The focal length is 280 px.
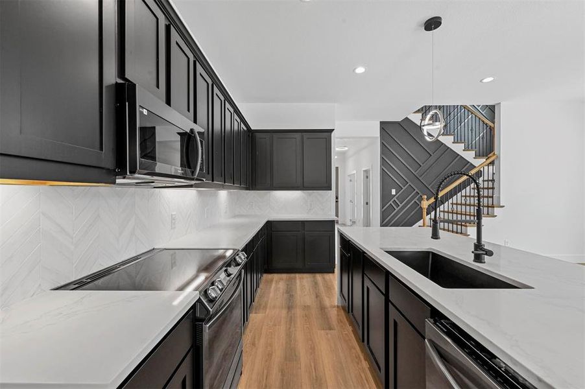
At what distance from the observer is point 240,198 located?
5012 millimetres

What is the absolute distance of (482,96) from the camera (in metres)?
4.70

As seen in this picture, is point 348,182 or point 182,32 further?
point 348,182

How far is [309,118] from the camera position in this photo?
4953mm

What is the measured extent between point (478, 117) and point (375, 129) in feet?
7.99

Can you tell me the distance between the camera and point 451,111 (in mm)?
7008

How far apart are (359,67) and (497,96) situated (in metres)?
3.01

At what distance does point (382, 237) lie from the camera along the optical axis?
2.46m

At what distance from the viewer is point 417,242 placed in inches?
87.7

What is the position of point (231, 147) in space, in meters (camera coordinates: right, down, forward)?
(-0.72, -0.55, 3.26)

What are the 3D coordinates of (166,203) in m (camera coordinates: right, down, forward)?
(-1.05, 0.07, 2.32)

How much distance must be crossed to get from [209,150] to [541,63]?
4.26 meters

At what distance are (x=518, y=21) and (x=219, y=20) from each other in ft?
9.23

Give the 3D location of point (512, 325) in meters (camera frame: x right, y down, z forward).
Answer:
(0.67, 0.40, 0.84)

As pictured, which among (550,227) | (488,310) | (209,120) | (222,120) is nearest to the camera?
(488,310)

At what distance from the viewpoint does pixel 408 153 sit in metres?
6.85

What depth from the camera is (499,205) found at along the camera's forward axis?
17.4 ft

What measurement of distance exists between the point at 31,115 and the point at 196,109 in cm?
144

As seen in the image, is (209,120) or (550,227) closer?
(209,120)

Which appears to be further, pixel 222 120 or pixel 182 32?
pixel 222 120

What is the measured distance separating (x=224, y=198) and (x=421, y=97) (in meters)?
3.65

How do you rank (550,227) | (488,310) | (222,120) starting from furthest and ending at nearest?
(550,227)
(222,120)
(488,310)

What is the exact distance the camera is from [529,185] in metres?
5.29
